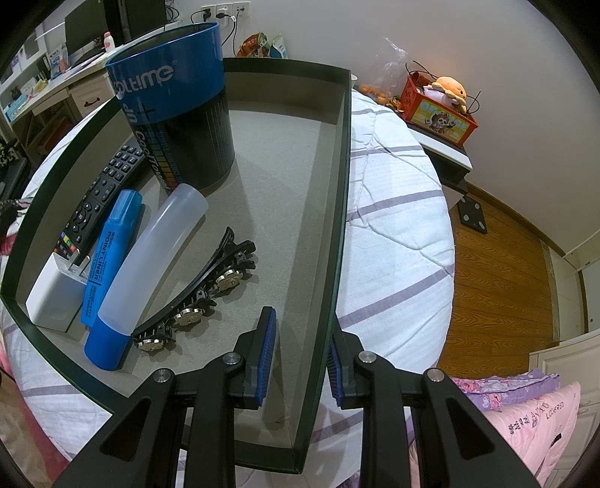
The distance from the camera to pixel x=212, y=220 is 15 cm.
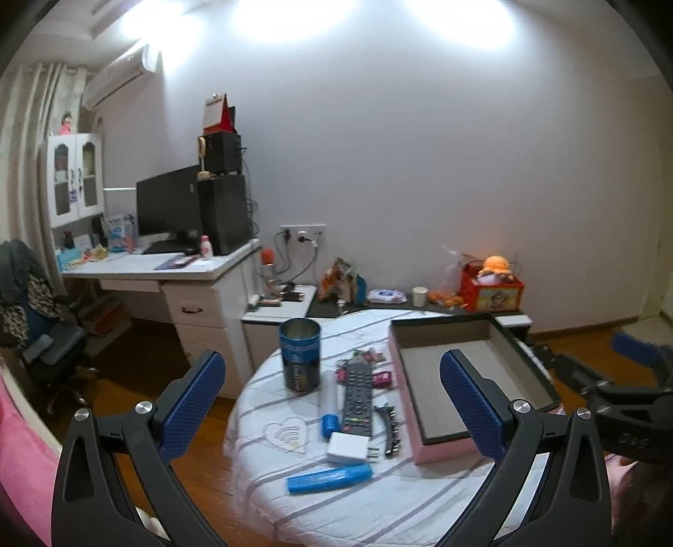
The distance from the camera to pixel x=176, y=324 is 108 cm.
